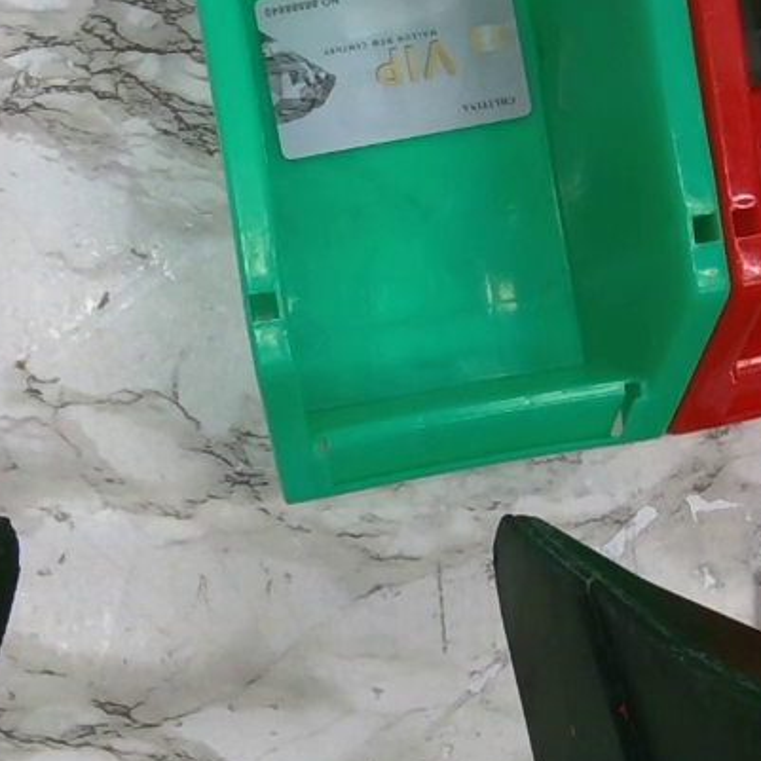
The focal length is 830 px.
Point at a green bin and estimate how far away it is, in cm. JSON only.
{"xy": [475, 202], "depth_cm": 28.0}
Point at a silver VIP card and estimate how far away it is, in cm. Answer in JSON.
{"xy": [391, 50], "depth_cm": 27.6}
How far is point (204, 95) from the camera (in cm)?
27.7
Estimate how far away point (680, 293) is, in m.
0.21
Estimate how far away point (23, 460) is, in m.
0.28
